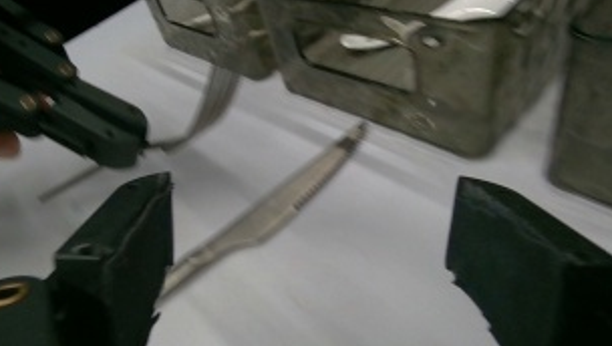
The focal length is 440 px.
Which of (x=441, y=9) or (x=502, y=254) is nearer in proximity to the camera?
(x=502, y=254)

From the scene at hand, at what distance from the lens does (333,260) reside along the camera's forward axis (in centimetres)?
20.7

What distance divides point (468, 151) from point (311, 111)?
0.339 ft

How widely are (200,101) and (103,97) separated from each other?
0.14 metres

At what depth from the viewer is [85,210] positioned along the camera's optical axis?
0.27 metres

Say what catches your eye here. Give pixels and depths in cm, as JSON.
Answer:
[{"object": "knife", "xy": [264, 216], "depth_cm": 23.1}]

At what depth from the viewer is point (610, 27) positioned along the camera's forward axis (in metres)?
0.20

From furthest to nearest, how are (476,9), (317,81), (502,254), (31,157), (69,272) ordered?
1. (31,157)
2. (476,9)
3. (317,81)
4. (502,254)
5. (69,272)

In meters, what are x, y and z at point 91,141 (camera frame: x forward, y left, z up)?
(0.182, 0.093, 0.014)

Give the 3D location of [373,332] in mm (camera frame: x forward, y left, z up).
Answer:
(180, -27, -64)

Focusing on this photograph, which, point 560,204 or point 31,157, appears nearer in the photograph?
point 560,204

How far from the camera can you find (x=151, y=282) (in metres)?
0.08

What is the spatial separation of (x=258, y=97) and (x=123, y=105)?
13.3 centimetres

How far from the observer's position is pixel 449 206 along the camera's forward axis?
0.21 metres

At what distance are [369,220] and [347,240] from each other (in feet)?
0.05

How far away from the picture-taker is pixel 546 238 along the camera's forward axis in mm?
75

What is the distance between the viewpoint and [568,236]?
0.07m

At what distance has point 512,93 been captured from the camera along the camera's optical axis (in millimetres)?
217
